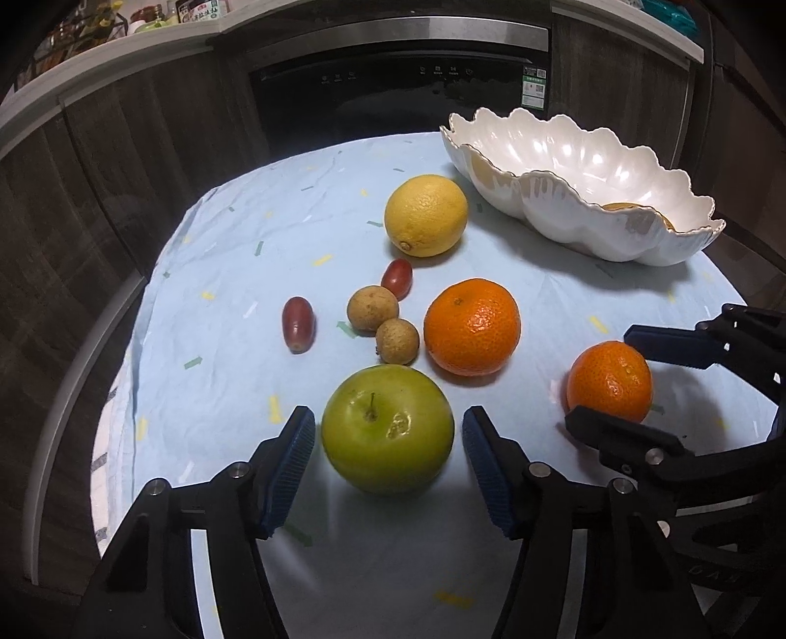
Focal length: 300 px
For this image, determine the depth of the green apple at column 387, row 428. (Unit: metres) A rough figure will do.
0.09 m

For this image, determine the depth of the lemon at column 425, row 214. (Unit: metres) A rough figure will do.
0.17 m

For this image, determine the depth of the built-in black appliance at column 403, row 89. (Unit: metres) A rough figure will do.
0.42 m

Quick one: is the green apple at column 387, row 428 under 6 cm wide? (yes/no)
yes

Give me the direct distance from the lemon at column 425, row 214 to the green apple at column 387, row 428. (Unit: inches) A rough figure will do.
5 in

